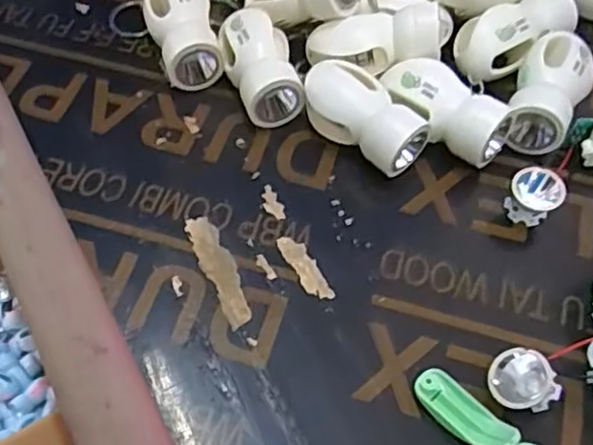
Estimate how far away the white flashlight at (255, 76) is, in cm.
33.3
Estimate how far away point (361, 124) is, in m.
0.30
